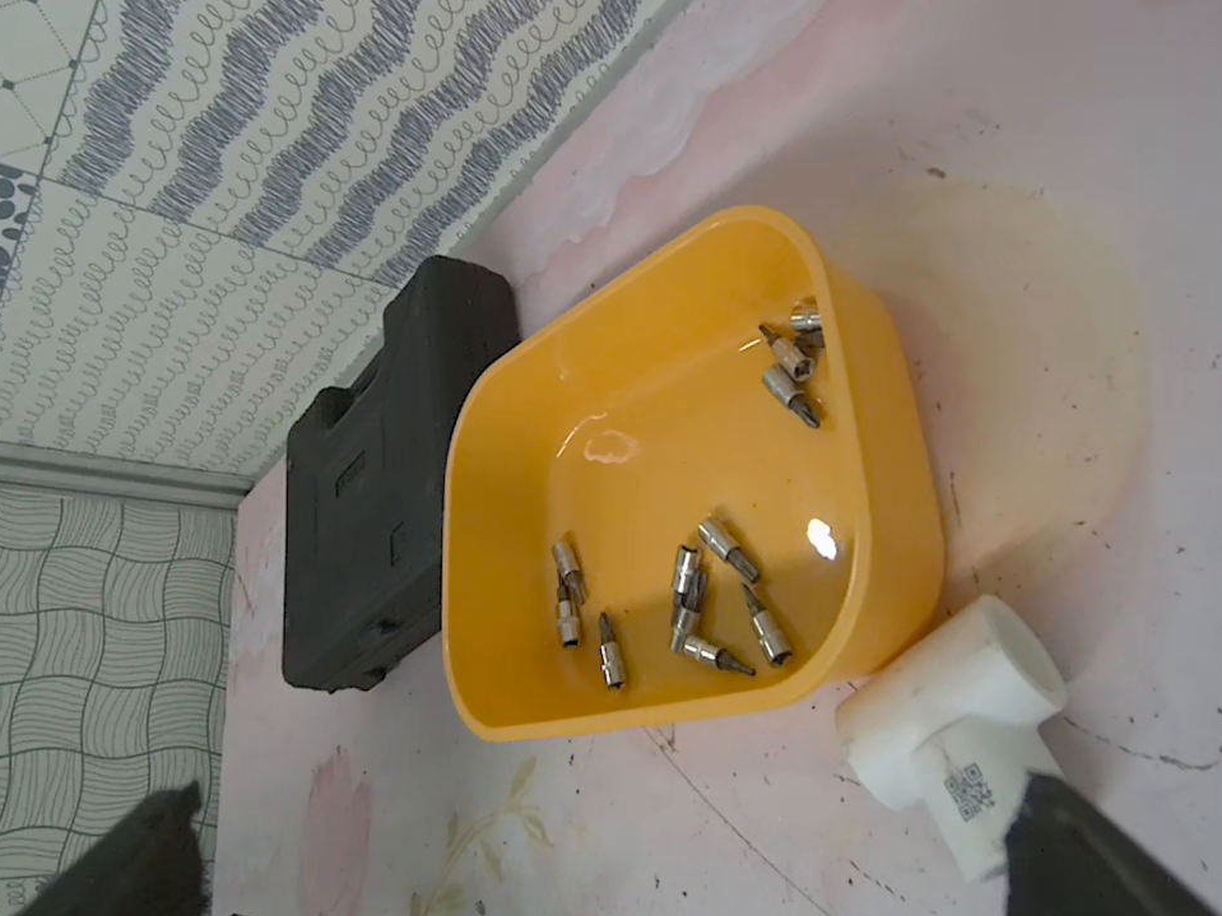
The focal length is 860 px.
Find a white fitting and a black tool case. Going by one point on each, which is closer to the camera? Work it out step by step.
White fitting: at (941, 720), depth ≈ 24.7 cm
Black tool case: at (371, 438), depth ≈ 53.1 cm
Comparison: 24.7 < 53.1
Answer: white fitting
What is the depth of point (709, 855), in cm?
34.4
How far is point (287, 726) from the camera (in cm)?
69.8
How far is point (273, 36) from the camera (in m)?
0.51
